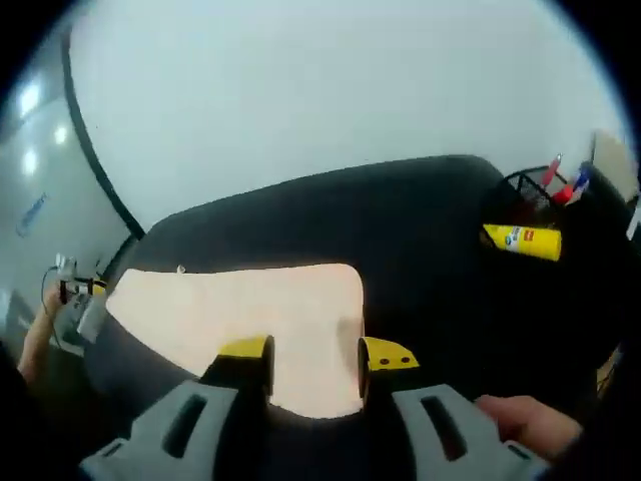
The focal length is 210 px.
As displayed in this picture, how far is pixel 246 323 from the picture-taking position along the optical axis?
0.756 ft

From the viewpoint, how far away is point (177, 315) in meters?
0.276

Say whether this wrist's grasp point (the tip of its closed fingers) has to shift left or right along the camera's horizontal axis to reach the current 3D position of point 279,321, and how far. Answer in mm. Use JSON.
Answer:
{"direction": "left", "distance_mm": 57}

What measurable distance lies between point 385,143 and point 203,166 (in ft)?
1.659

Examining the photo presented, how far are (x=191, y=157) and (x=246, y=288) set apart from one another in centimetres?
49.0

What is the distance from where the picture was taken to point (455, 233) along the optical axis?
0.771ft

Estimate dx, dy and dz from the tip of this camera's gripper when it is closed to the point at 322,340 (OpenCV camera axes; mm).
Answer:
(-10, 42, 62)

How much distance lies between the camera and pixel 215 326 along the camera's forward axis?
24.0cm

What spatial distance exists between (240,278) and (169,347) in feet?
0.553

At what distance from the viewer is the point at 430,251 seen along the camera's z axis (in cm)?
23.1

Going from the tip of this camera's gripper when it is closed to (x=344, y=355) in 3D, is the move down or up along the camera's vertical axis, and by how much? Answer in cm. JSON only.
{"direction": "down", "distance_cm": 5.0}

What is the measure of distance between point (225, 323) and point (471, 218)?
36.2cm

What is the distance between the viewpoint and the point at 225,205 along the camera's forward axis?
54.2 centimetres

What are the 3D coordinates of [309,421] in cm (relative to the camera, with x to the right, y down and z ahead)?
(-0.9, 15.7, 13.3)

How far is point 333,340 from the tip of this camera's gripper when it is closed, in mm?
71

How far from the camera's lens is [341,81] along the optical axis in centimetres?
33.2

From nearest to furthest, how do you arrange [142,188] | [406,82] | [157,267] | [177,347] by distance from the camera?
[177,347] < [406,82] < [157,267] < [142,188]

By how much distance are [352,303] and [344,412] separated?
0.111 metres

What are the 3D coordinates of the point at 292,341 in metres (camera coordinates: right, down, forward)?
(-0.028, 0.103, 0.197)

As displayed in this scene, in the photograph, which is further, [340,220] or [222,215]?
[222,215]

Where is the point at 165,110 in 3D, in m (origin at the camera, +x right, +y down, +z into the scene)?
(-0.449, -0.376, 0.399)

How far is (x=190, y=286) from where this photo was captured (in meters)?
0.319

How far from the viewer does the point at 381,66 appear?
291 mm

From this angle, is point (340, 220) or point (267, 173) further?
point (267, 173)

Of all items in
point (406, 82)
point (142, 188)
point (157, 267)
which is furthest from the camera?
point (142, 188)

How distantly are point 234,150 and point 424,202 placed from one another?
467mm
